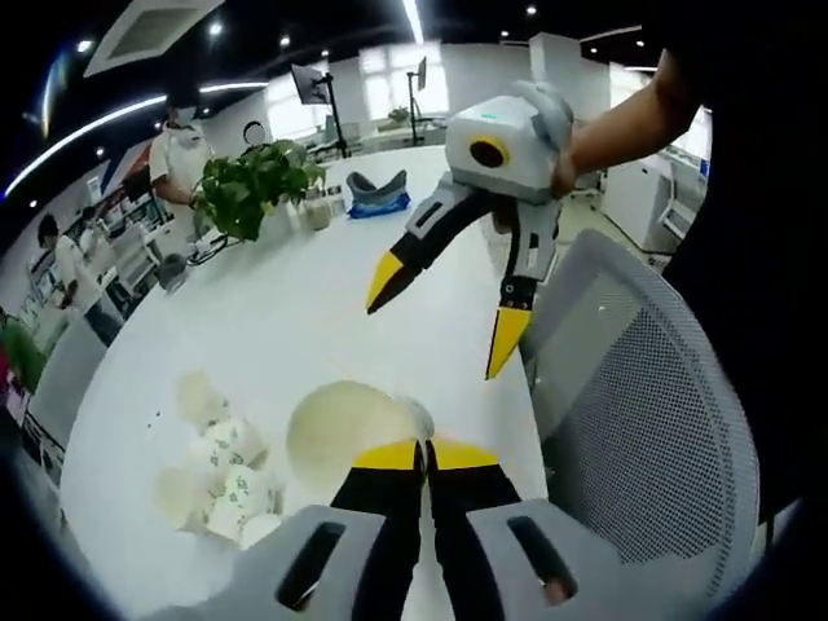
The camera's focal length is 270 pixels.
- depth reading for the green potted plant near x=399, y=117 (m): 3.539
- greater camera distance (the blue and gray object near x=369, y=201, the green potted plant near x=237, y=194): blue and gray object
